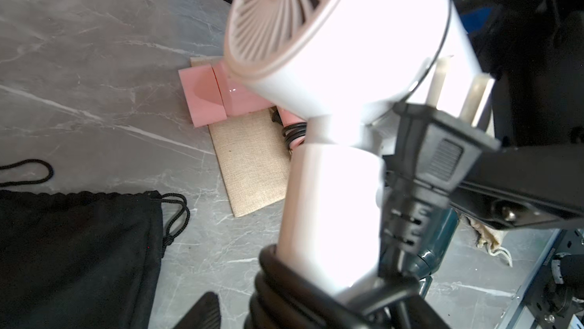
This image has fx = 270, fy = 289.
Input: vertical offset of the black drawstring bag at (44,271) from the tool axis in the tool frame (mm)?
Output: For the arm to point straight at the black drawstring bag at (44,271), its up/down shift in the end effector's frame is 87 mm down.
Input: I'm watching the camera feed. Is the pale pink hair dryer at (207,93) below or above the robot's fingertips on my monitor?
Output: In the frame, the pale pink hair dryer at (207,93) is above the robot's fingertips.
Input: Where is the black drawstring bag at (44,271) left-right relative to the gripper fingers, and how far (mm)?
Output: 216 mm to the left to line up with the black drawstring bag at (44,271).
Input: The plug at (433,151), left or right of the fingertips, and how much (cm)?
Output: 3.4 cm to the right, more or less.
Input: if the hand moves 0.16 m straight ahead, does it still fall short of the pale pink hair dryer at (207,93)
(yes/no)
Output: yes
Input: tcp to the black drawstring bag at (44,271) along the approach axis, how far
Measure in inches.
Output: About 3.5 in along the axis.
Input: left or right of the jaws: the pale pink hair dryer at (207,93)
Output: It's left for the pale pink hair dryer at (207,93).
